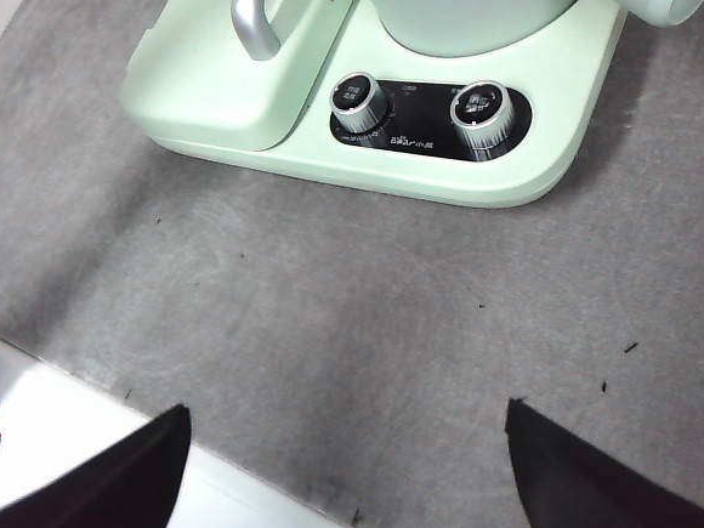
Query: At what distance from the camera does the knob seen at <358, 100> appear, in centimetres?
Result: 34.7 cm
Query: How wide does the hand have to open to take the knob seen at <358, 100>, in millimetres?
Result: 33 mm
